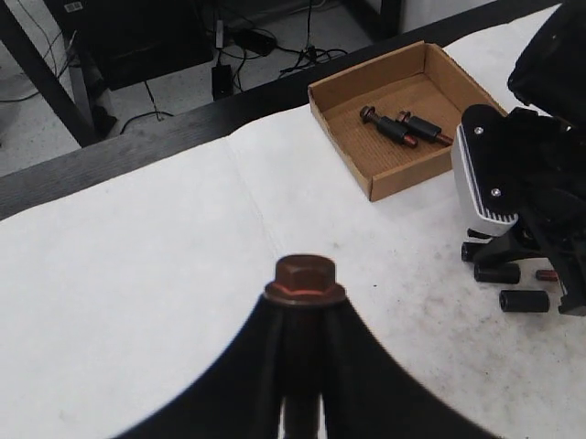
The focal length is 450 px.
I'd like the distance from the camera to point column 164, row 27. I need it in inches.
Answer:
63.0 in
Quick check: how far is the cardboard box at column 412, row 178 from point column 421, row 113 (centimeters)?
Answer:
10.9 cm
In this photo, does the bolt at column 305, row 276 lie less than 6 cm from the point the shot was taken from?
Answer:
no
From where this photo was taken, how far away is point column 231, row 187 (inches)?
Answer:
19.2 in
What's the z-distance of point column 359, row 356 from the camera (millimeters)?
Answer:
84 mm
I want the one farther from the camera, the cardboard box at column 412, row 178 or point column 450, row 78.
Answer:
point column 450, row 78
